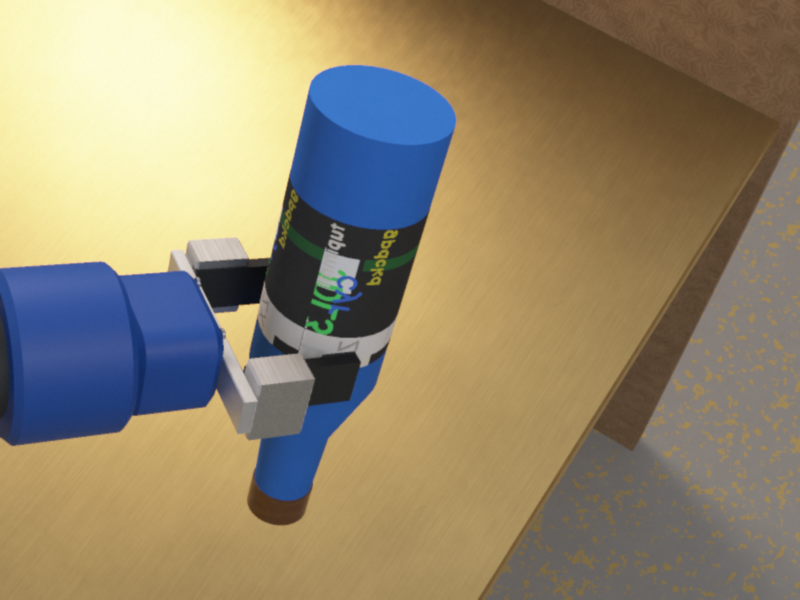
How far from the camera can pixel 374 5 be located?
41.25 inches

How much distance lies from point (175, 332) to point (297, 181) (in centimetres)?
7.8

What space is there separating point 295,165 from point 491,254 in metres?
0.43

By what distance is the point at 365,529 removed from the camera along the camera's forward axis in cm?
85.7

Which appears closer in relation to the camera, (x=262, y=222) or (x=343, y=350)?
(x=343, y=350)

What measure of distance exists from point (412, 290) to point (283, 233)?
38.9cm

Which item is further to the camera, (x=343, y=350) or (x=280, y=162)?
(x=280, y=162)

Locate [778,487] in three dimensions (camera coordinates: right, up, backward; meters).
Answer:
(0.458, -0.227, -1.610)

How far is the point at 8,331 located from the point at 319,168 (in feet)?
0.44

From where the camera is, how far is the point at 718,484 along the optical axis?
1.61 m

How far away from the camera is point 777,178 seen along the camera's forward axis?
5.930ft

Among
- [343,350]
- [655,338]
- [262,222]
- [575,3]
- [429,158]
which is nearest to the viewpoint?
[429,158]

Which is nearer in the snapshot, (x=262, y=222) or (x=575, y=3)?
(x=262, y=222)

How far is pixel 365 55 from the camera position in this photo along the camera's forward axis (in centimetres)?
102.6

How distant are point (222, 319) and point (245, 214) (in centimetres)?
8.5

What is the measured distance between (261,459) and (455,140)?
1.381 feet

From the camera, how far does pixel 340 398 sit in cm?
57.3

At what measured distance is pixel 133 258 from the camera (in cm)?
94.3

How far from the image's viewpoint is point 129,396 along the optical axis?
52.3cm

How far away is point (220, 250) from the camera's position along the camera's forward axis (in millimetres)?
595

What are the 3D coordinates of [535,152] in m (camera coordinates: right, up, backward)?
(0.101, 0.110, -0.989)

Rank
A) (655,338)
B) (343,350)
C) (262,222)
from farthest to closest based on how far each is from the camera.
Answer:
(655,338) → (262,222) → (343,350)

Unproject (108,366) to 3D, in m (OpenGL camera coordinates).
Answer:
(-0.113, -0.026, -0.514)
